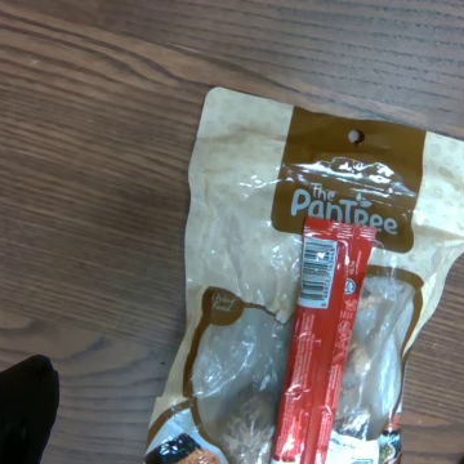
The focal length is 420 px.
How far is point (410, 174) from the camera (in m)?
0.206
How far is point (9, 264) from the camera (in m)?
0.232
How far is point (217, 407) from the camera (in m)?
0.221
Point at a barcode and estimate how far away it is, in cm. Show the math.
Pixel: (320, 249)
Edge pixels: (314, 307), (321, 239)
Size in pixels = sqrt((321 - 314)**2 + (307 - 239)**2) = 68 px
Physical size ~ 3.2 cm
Depth = focal length * physical size / size in pixels = 420 * 3.2 / 68 = 19.8 cm
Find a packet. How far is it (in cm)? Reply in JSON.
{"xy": [291, 163], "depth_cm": 20.3}
